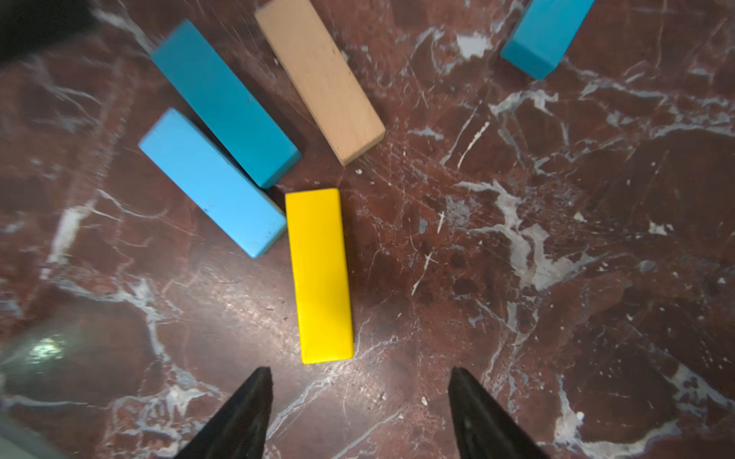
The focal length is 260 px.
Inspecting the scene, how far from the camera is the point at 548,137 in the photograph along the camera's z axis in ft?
0.523

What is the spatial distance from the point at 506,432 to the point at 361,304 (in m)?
0.104

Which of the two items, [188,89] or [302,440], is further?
[302,440]

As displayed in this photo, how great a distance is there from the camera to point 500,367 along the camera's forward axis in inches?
6.42

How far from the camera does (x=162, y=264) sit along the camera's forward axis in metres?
0.160

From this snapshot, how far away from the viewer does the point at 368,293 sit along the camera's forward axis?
6.35 inches

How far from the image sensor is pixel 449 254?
16.1 centimetres

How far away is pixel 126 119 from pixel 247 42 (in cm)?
8.6

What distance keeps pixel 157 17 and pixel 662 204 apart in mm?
329

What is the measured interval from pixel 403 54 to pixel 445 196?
0.279 ft

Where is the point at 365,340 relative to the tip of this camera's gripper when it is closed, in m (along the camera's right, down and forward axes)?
(0.003, 0.014, 0.067)

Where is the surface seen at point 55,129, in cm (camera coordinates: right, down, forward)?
(-18.6, -5.8, 15.7)

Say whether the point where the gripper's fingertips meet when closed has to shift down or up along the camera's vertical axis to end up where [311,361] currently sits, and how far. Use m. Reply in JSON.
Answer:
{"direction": "down", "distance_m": 0.019}

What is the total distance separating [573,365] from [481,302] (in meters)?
0.070

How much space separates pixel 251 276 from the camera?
0.527 feet

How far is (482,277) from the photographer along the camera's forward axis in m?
0.162

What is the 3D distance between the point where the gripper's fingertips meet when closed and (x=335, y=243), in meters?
0.068

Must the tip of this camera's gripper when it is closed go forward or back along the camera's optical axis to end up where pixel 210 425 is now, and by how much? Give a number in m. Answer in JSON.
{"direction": "back", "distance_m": 0.028}

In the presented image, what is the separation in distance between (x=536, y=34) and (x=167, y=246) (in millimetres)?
244

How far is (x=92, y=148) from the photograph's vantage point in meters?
0.158

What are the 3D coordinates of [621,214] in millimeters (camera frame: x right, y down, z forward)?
(164, -10, 161)

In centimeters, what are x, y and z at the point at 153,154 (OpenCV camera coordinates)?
(-11.5, -4.0, 14.4)

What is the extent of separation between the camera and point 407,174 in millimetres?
160
